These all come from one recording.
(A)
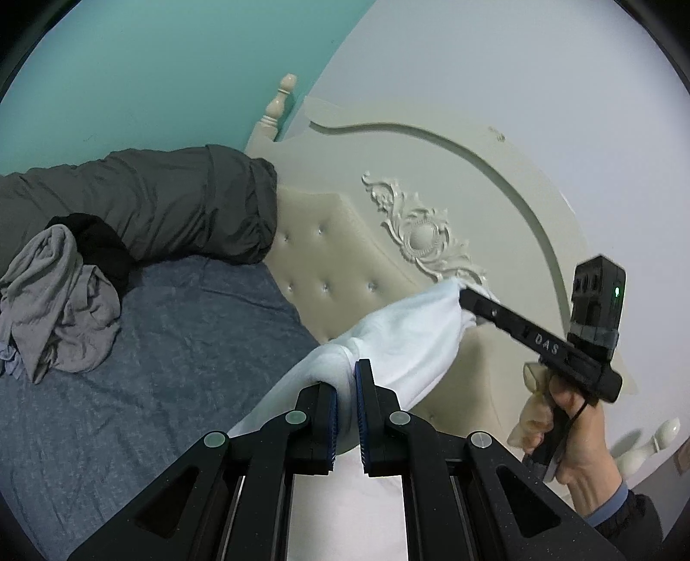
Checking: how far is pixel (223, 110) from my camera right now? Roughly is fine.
~65 centimeters
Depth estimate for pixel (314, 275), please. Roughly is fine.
~65 centimeters
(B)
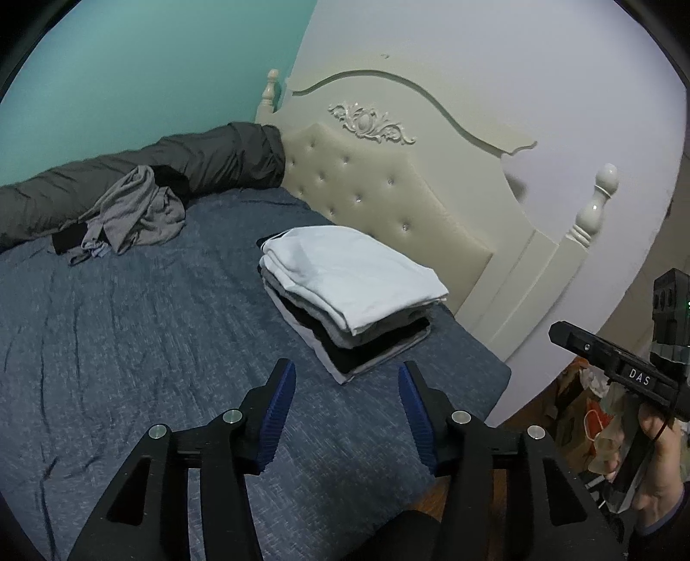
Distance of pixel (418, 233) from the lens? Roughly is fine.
~70 centimeters
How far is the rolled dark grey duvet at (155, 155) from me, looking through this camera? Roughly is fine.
~75 centimeters
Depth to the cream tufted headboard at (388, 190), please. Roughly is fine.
~72 centimeters
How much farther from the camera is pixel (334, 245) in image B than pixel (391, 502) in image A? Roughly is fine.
23 centimeters
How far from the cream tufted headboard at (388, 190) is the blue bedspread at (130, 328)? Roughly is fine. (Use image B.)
~75 centimeters
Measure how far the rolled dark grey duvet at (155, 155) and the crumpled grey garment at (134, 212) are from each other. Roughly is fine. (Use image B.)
~36 centimeters
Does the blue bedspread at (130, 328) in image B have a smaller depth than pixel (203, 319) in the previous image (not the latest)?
yes
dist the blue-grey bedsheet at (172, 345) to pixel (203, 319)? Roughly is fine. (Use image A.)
~11 centimeters
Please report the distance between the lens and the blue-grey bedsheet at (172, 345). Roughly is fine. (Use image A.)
~49 centimeters
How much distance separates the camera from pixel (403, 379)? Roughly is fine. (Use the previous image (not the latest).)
~13 centimeters
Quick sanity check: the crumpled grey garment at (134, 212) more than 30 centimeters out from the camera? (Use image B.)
yes
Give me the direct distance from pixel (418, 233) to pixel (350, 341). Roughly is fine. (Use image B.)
~41 centimeters
